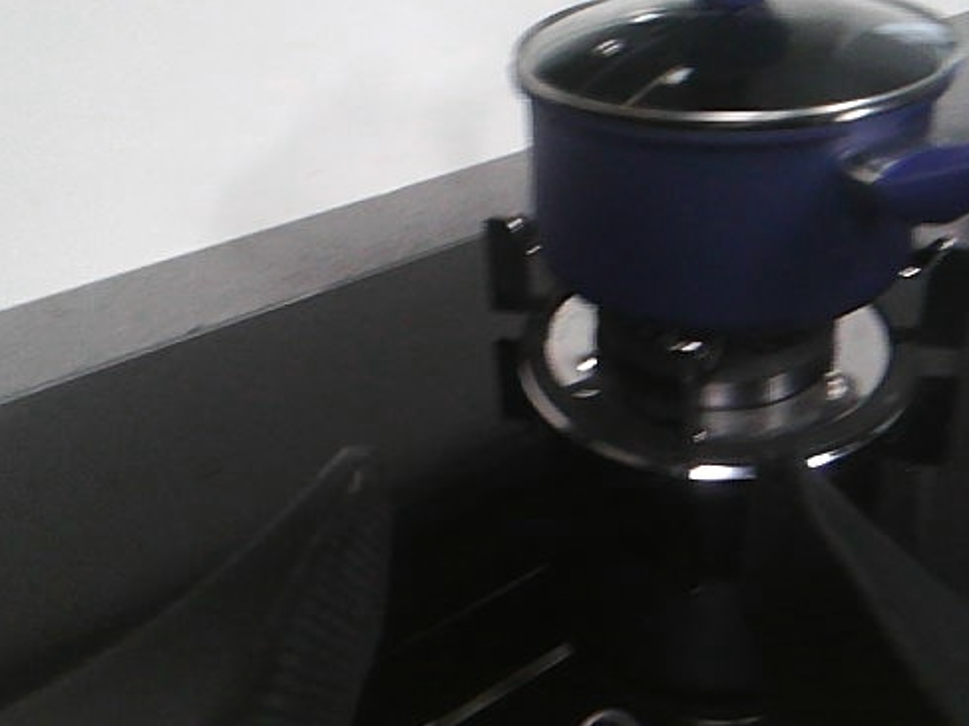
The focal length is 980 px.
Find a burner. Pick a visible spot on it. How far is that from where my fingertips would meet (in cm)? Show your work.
Where the fingertips would meet: at (568, 519), depth ≈ 11.6 cm
Burner: at (665, 400), depth ≈ 38.7 cm
Ahead = object depth - fingertip depth = 38.7 - 11.6 = 27.1 cm
Right of the fingertips ≈ 3.7 cm
Down from the fingertips ≈ 3.0 cm
Distance = √(ahead² + right² + down²) = √(27.1² + 3.7² + 3.0²) = 27.5 cm
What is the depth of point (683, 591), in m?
0.337
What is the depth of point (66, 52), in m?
0.498
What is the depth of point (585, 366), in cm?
42.9
